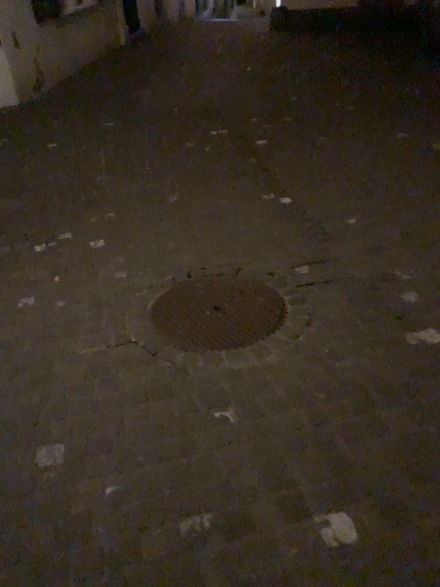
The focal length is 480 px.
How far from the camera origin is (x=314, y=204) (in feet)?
12.0

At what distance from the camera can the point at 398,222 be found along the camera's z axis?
3.26 m

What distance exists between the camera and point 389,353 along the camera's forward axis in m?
2.12

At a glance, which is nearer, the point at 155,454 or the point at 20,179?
the point at 155,454

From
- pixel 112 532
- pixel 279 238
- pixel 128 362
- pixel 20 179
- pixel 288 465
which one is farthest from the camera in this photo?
pixel 20 179

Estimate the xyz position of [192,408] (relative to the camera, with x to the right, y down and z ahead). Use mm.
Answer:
(-104, 474, 1891)

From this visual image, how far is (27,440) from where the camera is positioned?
1784mm

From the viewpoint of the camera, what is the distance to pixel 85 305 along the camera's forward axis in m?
2.65

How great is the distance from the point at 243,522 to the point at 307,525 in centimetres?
19

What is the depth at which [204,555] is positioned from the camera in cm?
137

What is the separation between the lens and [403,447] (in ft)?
5.52

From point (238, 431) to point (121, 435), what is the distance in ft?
1.42

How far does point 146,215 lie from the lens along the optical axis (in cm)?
368

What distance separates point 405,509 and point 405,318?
1076 mm

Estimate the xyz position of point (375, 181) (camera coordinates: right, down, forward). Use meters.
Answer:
(1.26, -0.85, 3.87)

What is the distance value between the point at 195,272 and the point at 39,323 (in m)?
0.92

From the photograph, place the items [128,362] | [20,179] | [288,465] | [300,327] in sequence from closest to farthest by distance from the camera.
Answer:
1. [288,465]
2. [128,362]
3. [300,327]
4. [20,179]

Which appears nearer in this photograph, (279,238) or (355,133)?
(279,238)

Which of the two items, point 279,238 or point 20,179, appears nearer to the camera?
point 279,238

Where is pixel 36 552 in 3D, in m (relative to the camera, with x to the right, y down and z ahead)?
(-0.53, 0.78, 1.41)

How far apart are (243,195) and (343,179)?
0.86 meters

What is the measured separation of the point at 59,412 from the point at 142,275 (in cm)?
117

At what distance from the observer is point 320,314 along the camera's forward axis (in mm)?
2428
